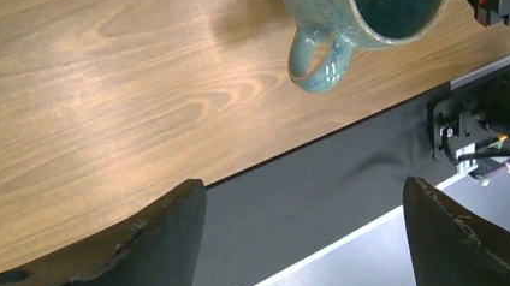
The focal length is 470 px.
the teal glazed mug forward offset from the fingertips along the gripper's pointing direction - 6.0 in
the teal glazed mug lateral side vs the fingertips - right
